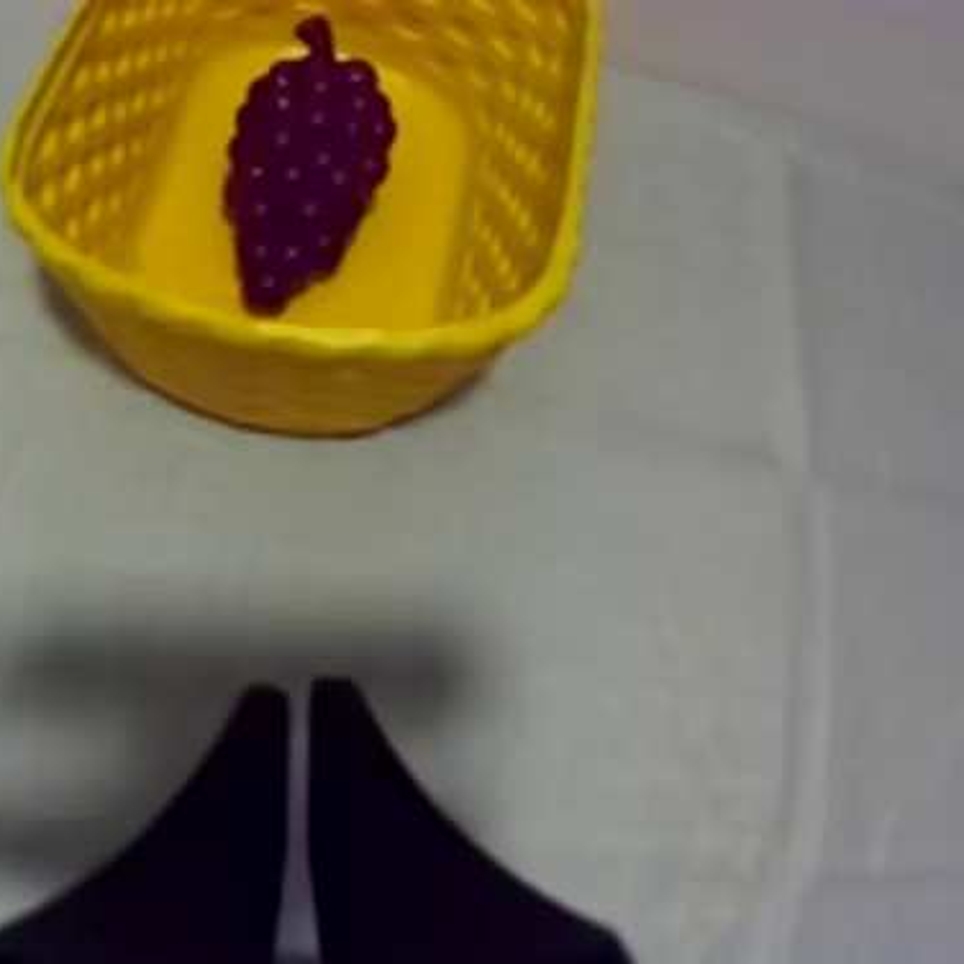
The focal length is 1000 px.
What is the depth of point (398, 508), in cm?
36.9
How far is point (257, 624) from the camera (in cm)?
34.8
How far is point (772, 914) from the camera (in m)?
0.331
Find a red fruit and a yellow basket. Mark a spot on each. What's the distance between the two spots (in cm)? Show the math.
Red fruit: at (314, 139), depth ≈ 36.4 cm
Yellow basket: at (457, 273), depth ≈ 39.7 cm
Gap in the image plane ≈ 7.3 cm
Depth gap = 39.7 - 36.4 = 3.3 cm
Straight-line distance = sqrt(gap in the image plane^2 + depth gap^2) = sqrt(7.3^2 + 3.3^2) = 8.0 cm
